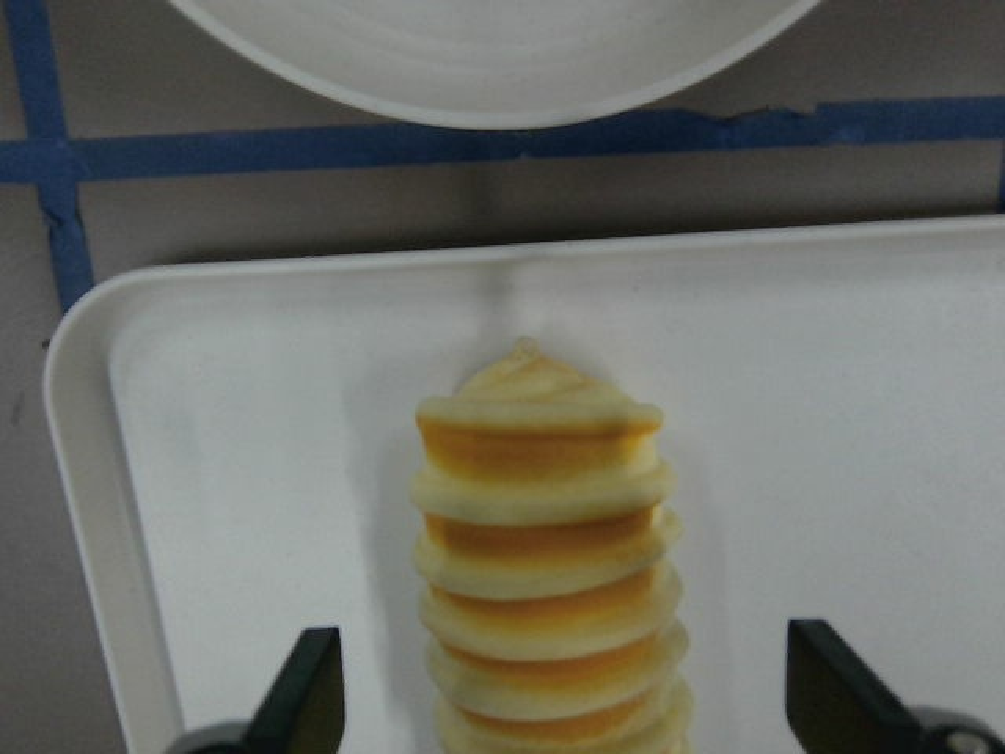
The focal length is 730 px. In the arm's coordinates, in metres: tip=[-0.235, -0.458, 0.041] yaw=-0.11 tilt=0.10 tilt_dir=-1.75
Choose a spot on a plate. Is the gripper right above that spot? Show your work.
Plate: at (462, 63)
Where the gripper would land: (559, 640)
Error right in the picture ≈ -0.019 m
Error up in the picture ≈ 0.125 m
Picture right, in the arm's axes = (cos(yaw), sin(yaw)) = (cos(-0.11), sin(-0.11)) = (0.994, -0.110)
Picture up, in the arm's axes = (-sin(yaw), cos(yaw)) = (0.110, 0.994)
Move = error right × picture right + error up × picture up = -0.019 × (0.994, -0.110) + 0.125 × (0.110, 0.994) = (-0.005, 0.126) m
Target = tip + move = (-0.235, -0.458) + (-0.005, 0.126) = (-0.240, -0.332) m
Length of the move = √((-0.005)² + 0.126²) = 0.126 m
Lined up (within 0.02 m)? 0.126 ≥ 0.02, so no
